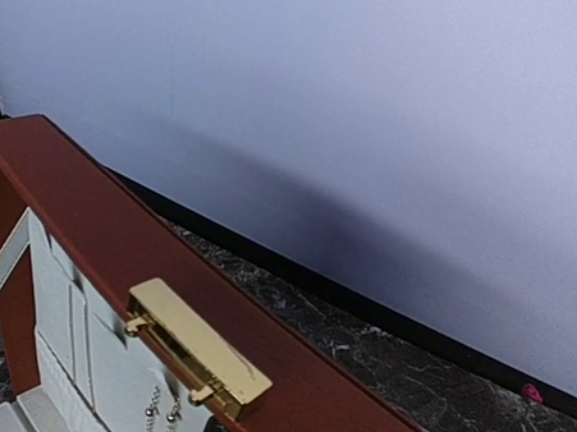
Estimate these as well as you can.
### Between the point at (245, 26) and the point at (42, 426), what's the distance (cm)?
approximately 28.7 centimeters

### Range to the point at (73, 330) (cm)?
approximately 16.0 centimeters

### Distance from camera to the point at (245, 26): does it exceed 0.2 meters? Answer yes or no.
yes

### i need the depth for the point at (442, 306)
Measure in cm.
approximately 34.2 centimeters

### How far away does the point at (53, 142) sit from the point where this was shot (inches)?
approximately 5.5 inches

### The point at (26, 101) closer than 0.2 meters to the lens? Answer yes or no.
no

